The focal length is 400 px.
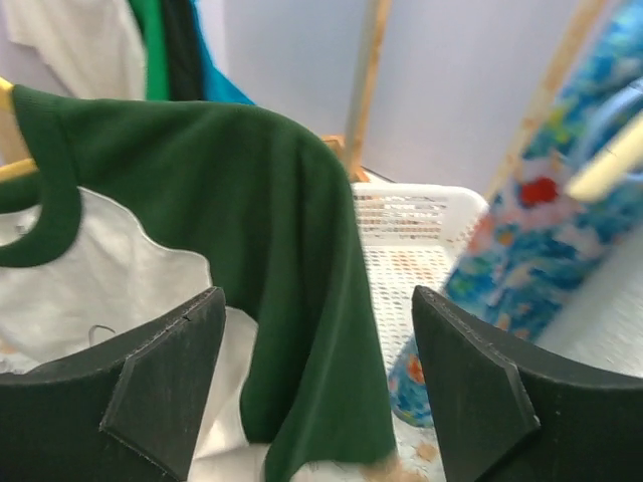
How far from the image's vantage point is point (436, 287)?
0.610 meters

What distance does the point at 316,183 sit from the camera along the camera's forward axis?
18.3 centimetres

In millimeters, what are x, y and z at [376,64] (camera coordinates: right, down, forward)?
(82, -274, 595)

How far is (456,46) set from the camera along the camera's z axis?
63.1 centimetres

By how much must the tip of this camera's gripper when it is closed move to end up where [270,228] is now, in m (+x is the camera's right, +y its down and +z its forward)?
(-0.025, -0.028, 0.054)

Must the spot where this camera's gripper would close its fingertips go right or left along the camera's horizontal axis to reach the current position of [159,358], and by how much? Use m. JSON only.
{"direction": "left", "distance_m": 0.036}

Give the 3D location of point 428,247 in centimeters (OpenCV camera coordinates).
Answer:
(18.2, 0.3, 67.4)

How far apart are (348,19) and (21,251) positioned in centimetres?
67.1

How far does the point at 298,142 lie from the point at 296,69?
2.439 ft

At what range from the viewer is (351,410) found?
0.734ft

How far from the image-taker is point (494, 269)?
0.219 m

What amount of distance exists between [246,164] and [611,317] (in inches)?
7.57

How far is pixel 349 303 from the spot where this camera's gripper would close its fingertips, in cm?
5.2

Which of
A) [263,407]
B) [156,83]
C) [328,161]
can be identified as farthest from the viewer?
[156,83]

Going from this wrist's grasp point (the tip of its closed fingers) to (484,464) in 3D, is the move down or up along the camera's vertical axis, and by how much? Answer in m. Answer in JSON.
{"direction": "down", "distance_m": 0.028}

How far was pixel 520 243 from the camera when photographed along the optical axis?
0.218m

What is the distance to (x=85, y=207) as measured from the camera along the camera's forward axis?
22.3cm

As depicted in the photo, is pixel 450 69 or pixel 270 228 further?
pixel 450 69

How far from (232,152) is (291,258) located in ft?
0.197

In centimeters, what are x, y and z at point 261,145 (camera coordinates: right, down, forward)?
(-2.8, -4.7, 18.5)

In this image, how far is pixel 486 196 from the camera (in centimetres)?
64.0

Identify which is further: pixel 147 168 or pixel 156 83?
pixel 156 83

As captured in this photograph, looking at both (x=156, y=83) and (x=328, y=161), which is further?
(x=156, y=83)

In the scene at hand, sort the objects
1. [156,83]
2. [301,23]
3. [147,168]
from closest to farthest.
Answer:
1. [147,168]
2. [156,83]
3. [301,23]

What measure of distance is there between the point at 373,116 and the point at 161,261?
656 mm

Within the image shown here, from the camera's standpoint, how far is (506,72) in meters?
0.606

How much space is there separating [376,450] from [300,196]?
0.159 metres
